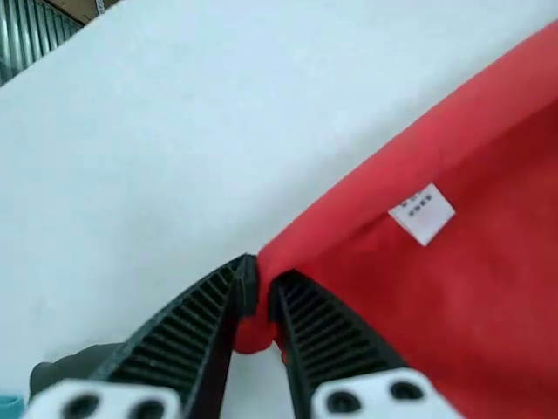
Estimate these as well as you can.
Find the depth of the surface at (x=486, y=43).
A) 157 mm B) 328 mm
A
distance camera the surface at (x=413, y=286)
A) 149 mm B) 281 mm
A
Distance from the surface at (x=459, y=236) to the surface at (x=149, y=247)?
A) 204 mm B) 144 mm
B
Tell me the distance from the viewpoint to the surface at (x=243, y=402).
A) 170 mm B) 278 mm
A
